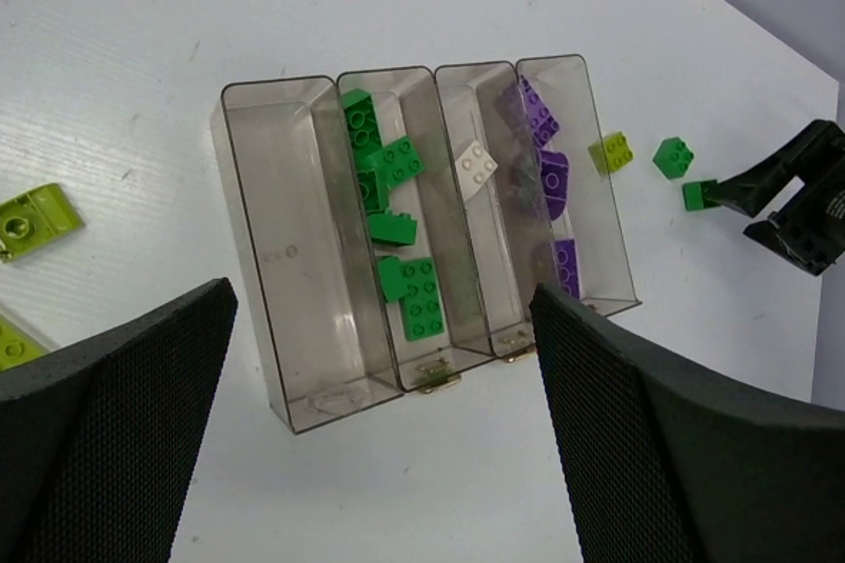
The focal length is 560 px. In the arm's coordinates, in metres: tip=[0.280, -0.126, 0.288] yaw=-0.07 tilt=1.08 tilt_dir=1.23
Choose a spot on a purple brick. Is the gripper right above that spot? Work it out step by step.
Purple brick: at (555, 165)
Going straight down, the gripper lands at: (223, 294)
Offset right in the image ~ 0.264 m
Offset up in the image ~ 0.115 m
Image right, in the arm's axes = (cos(yaw), sin(yaw)) = (cos(-0.07), sin(-0.07)) = (0.998, -0.070)
Image up, in the arm's axes = (-sin(yaw), cos(yaw)) = (0.070, 0.998)
Move = offset right * image right + offset up * image up = 0.264 * (0.998, -0.070) + 0.115 * (0.070, 0.998) = (0.272, 0.096) m
Goal = tip + move = (0.280, -0.126) + (0.272, 0.096) = (0.552, -0.030) m
Distance to move = sqrt(0.272**2 + 0.096**2) = 0.288 m
Lined up (within 0.02 m)? 0.288 >= 0.02, so no
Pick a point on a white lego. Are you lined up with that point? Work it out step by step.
White lego: at (476, 165)
Going straight down, the gripper lands at: (223, 294)
Offset right in the image ~ 0.198 m
Offset up in the image ~ 0.112 m
Image right, in the arm's axes = (cos(yaw), sin(yaw)) = (cos(-0.07), sin(-0.07)) = (0.998, -0.070)
Image up, in the arm's axes = (-sin(yaw), cos(yaw)) = (0.070, 0.998)
Move = offset right * image right + offset up * image up = 0.198 * (0.998, -0.070) + 0.112 * (0.070, 0.998) = (0.205, 0.098) m
Goal = tip + move = (0.280, -0.126) + (0.205, 0.098) = (0.485, -0.028) m
Distance to move = sqrt(0.205**2 + 0.098**2) = 0.227 m
Lined up (within 0.02 m)? 0.227 >= 0.02, so no
